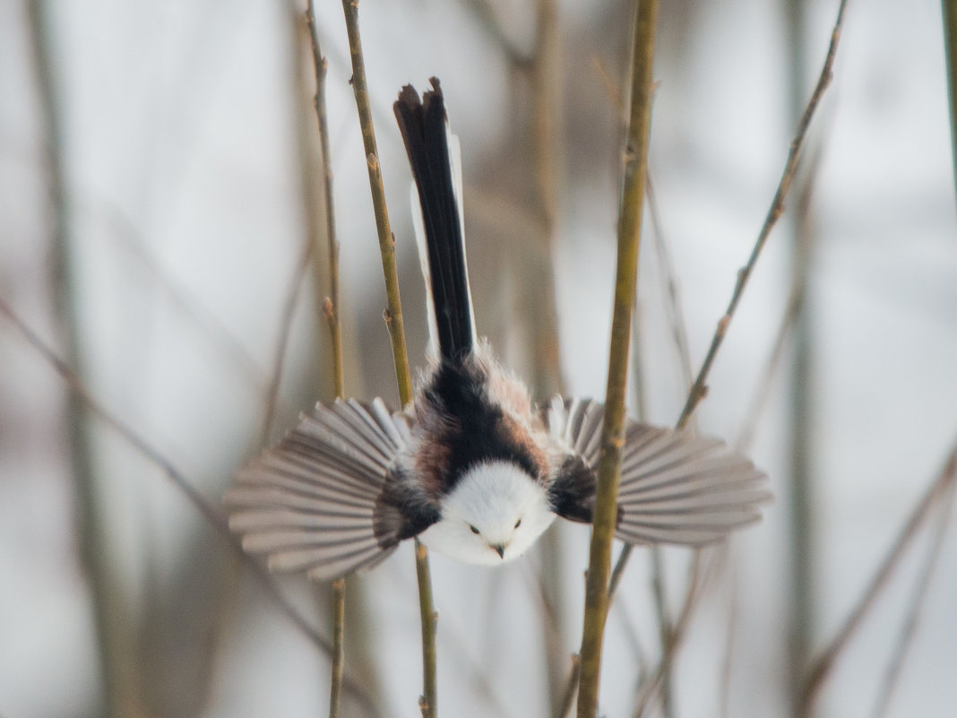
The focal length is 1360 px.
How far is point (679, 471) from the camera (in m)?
0.39
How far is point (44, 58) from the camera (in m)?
0.57
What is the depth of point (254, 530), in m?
0.37
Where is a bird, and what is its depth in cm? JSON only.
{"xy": [469, 437], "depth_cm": 38.8}
